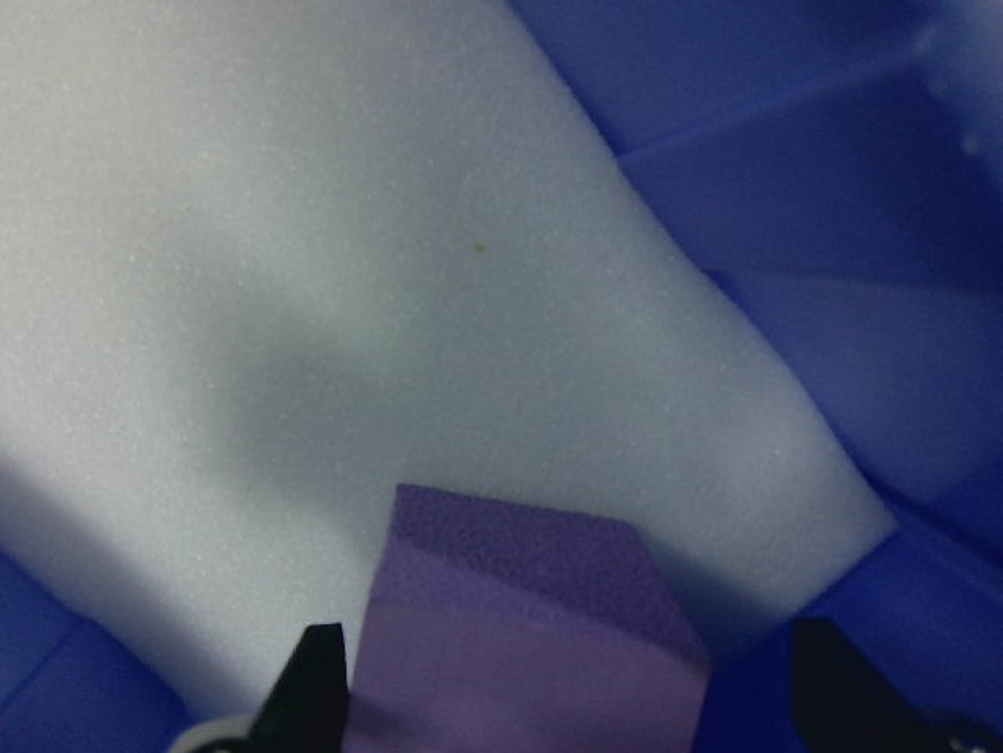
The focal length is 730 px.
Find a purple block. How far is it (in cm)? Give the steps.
Position in the image: (524, 643)
Endpoints: (365, 617), (708, 666)
Size in pixels = sqrt((708 - 365)^2 + (666 - 617)^2) = 346 px
Real size: about 5.9 cm
Depth = focal length * real size / size in pixels = 730 * 5.9 / 346 = 12.4 cm
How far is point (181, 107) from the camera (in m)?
0.159
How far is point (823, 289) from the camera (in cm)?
12.2
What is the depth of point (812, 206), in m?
0.099
